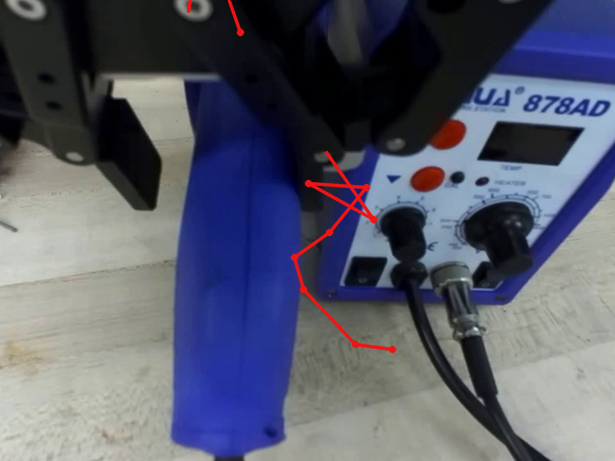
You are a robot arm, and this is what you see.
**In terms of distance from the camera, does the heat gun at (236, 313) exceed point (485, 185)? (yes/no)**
No

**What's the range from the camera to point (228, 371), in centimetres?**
13 cm

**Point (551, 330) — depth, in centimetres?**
24 cm

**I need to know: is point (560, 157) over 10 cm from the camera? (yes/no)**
Yes

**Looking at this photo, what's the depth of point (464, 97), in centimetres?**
10 cm

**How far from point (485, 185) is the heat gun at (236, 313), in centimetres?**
11 cm

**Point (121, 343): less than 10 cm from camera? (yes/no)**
No

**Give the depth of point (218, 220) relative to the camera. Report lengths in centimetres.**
14 cm

